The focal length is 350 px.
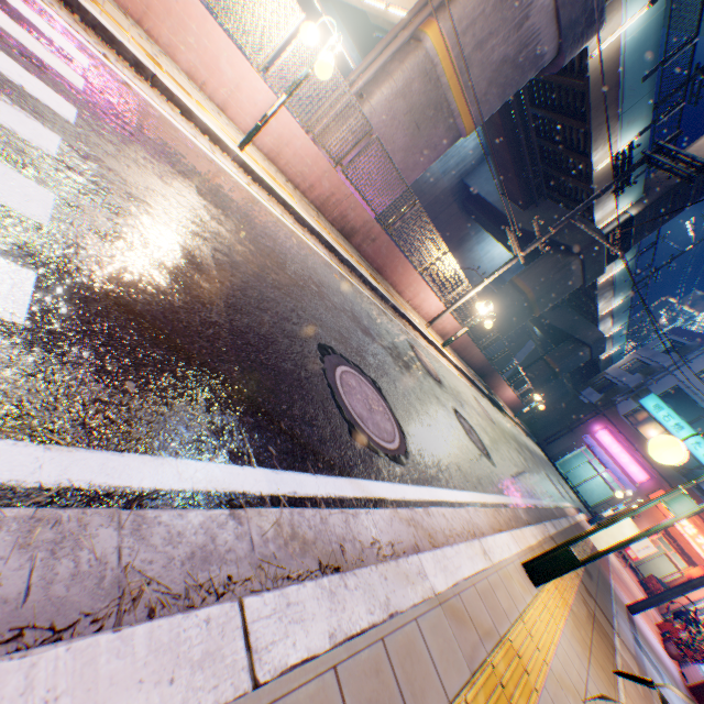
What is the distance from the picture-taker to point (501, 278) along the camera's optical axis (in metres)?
35.6

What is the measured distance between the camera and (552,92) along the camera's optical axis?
14.3 metres

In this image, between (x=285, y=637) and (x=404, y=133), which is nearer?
(x=285, y=637)

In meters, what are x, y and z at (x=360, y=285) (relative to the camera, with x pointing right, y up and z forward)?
(0.20, 1.62, 8.59)

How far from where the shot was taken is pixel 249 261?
369cm

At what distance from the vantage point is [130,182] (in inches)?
108

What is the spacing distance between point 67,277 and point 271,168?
7.03 metres

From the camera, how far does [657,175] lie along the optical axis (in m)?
17.8

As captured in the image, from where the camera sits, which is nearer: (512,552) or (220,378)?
(220,378)

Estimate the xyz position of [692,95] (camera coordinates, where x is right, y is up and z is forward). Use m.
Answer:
(14.68, 11.08, 15.18)

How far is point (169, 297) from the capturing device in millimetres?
2199

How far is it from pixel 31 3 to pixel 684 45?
1856 cm

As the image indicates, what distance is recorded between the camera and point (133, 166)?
2.95 metres

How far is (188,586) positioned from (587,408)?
1469 inches

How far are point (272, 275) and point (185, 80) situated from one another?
4891mm

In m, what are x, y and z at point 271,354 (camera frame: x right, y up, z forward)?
(-0.64, -0.02, 2.77)

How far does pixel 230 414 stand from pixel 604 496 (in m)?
39.4

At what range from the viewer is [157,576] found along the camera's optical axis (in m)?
1.16

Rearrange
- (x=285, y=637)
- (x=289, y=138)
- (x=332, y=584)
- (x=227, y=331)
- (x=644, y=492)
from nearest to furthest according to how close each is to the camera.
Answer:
(x=285, y=637), (x=332, y=584), (x=227, y=331), (x=289, y=138), (x=644, y=492)

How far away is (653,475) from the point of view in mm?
27516

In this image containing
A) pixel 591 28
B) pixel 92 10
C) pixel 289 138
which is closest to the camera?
pixel 92 10

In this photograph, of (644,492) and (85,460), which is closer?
(85,460)

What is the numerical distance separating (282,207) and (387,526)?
19.8ft
